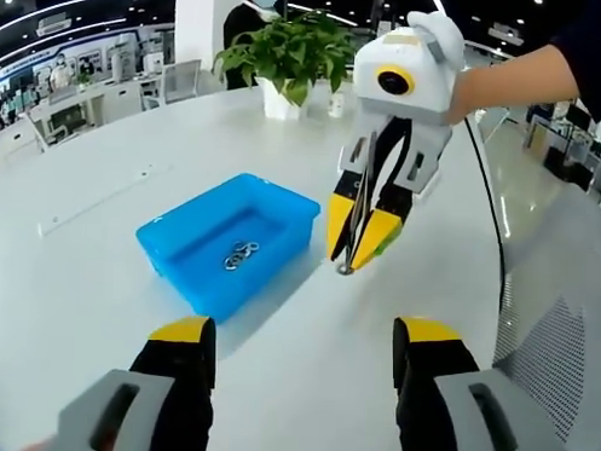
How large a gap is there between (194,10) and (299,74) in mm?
3193

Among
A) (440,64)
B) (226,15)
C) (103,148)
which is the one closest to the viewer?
(440,64)

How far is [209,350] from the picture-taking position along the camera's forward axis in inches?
3.64

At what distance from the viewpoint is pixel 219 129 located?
62.0 centimetres

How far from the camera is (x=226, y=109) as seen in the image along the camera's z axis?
0.810 metres

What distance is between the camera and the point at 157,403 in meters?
0.049

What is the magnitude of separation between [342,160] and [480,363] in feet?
0.779

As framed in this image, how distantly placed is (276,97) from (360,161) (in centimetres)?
59.3

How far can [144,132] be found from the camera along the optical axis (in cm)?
61.2

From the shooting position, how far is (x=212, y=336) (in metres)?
0.101

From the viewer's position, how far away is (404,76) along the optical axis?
135mm

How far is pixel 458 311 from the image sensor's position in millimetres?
228

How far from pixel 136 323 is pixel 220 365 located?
0.311 feet

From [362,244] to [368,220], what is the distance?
0.018m

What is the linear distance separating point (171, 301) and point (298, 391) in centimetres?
14.6

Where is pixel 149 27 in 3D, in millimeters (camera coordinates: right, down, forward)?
(-3277, -4134, 3482)

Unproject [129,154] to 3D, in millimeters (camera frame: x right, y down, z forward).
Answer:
(-404, -160, 489)

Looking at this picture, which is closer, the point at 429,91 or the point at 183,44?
the point at 429,91

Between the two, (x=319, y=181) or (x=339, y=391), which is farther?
(x=319, y=181)

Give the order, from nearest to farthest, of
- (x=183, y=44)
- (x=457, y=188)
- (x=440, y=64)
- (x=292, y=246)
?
(x=440, y=64) → (x=292, y=246) → (x=457, y=188) → (x=183, y=44)

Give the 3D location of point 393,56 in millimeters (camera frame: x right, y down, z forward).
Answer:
(60, -107, 129)

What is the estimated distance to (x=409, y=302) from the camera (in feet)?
0.789

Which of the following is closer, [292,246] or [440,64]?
[440,64]
